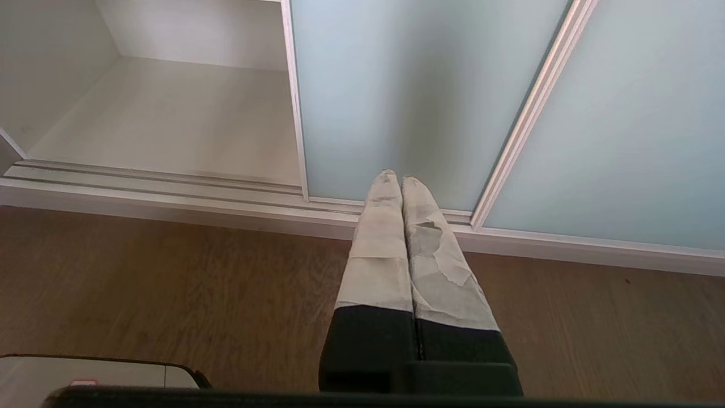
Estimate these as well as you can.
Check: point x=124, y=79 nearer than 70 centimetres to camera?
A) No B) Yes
A
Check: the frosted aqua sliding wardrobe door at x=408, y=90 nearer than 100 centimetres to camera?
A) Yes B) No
A
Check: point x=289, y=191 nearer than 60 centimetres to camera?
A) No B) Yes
A
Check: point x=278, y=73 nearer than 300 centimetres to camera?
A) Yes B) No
A
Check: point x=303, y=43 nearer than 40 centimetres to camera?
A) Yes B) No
B
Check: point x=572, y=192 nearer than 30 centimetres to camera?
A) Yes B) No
B
